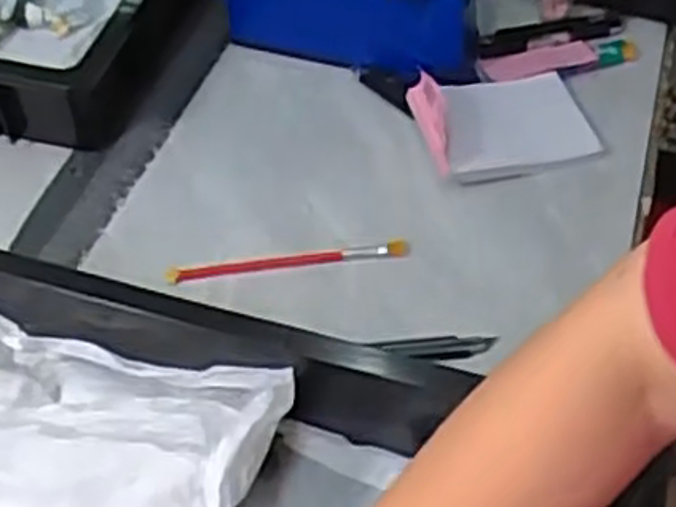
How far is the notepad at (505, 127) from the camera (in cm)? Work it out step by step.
Opposite edges: (418, 128), (591, 125)
Physical size across the line of sight ≈ 13.3 cm
Size in the image = √((591 − 418)² + (128 − 125)²) = 173 px
Focal length ≈ 1000 px
Distance from the camera = focal length × physical size ÷ size in the image = 1000 × 13.3 ÷ 173 = 76.9 cm
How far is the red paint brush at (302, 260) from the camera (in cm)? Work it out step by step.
Opposite edges: (167, 275), (409, 246)
Physical size across the line of sight ≈ 16.9 cm
Size in the image = √((409 − 167)² + (275 − 246)²) = 244 px
Distance from the camera = focal length × physical size ÷ size in the image = 1000 × 16.9 ÷ 244 = 69.3 cm
